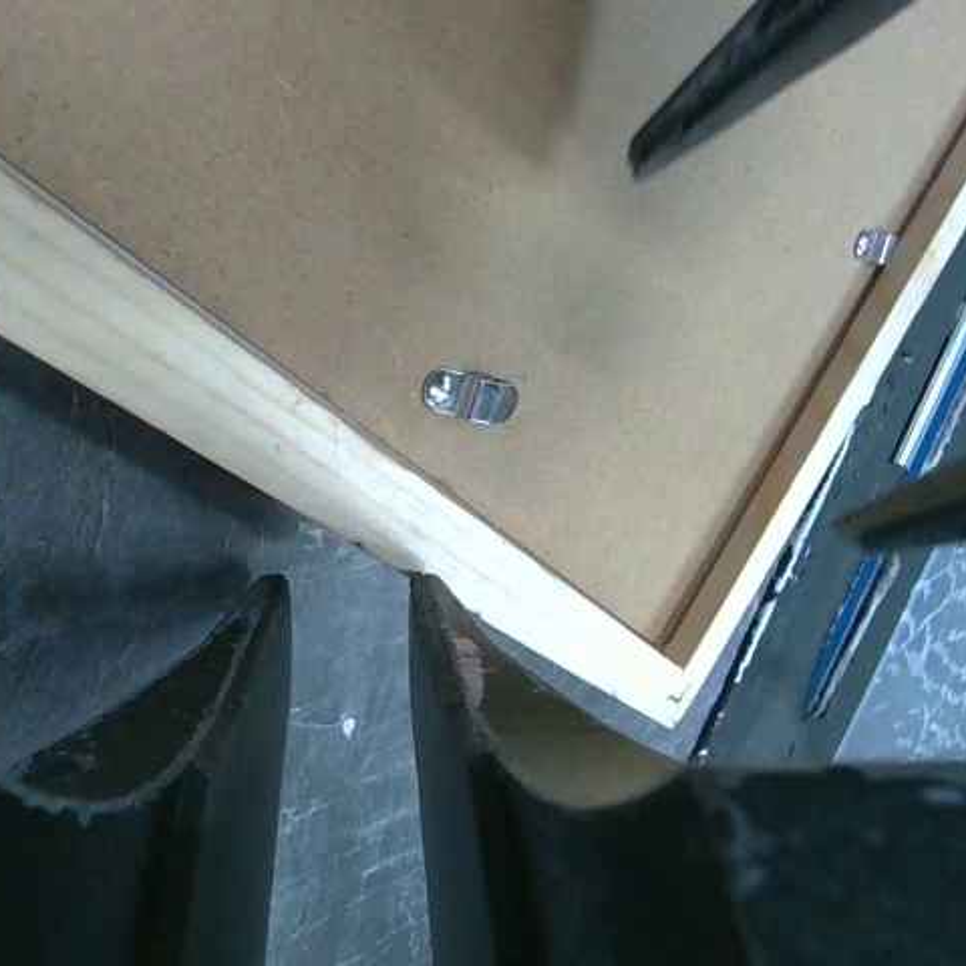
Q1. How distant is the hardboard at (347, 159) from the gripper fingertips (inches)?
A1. Estimated at 3 inches.

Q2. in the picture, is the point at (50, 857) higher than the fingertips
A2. No.

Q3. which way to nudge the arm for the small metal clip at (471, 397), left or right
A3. Going by the photo, right.

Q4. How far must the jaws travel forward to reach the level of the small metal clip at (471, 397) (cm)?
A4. Around 3 centimetres to go.

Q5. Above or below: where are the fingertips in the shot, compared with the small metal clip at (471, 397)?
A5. The fingertips appear below the small metal clip at (471, 397) in the shot.

